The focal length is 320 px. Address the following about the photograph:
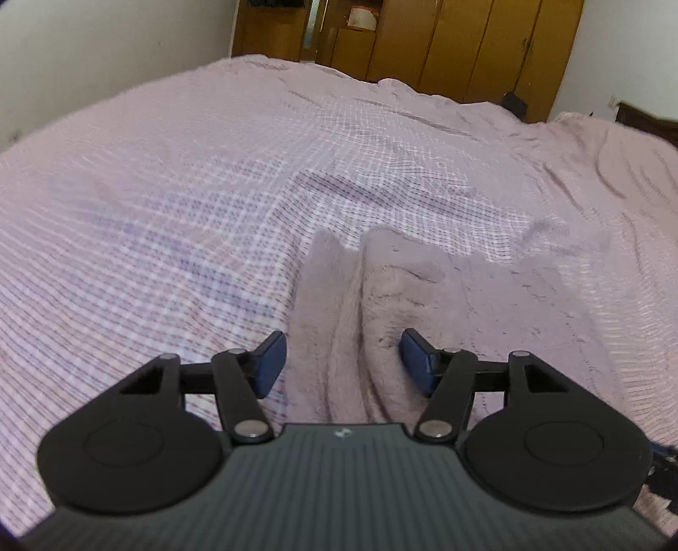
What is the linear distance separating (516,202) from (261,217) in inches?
14.88

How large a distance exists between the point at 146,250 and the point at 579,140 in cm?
155.3

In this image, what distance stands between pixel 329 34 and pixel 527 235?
2.764 metres

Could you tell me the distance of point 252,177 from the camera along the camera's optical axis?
0.299m

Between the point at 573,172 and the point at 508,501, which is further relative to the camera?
the point at 573,172

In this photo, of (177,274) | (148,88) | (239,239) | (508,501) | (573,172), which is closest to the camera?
(508,501)

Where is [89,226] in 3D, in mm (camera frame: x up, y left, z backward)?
(32, 221, -204)

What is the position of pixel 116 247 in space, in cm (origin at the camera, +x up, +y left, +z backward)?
(1.2, 17.8, -19.9)

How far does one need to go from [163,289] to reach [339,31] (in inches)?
110.62

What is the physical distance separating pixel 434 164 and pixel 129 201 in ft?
1.354

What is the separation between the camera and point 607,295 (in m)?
0.304

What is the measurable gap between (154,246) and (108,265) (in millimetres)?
42

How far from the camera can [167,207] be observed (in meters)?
0.241

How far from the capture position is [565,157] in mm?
819

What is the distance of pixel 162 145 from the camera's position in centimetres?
32.8

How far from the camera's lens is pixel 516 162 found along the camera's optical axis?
65.5cm

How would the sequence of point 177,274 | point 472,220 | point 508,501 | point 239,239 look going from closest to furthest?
point 508,501
point 177,274
point 239,239
point 472,220

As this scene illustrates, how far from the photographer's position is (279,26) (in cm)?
223.1

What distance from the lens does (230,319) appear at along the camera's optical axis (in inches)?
7.24

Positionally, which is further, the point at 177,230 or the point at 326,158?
the point at 326,158

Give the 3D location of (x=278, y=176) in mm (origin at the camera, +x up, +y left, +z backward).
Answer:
(88, 66, -308)

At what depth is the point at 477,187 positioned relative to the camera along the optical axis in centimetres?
42.2
